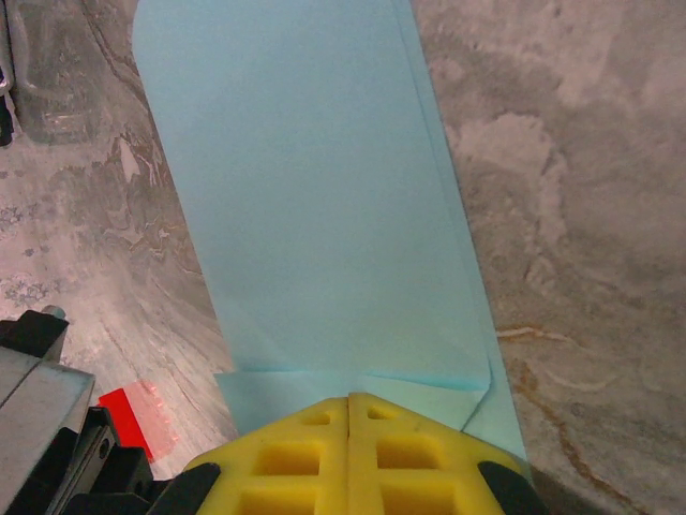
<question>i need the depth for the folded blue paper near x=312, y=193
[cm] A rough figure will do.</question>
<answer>Somewhere near 9 cm.</answer>
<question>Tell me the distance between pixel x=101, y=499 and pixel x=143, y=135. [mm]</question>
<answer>About 118 mm, straight-line.</answer>
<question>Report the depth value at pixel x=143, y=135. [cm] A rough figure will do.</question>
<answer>Close to 15 cm.</answer>
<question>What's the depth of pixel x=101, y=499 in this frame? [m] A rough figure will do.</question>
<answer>0.11 m, roughly.</answer>
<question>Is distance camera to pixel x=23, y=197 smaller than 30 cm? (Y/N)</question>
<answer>N</answer>
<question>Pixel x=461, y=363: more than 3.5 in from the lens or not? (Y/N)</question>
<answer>N</answer>
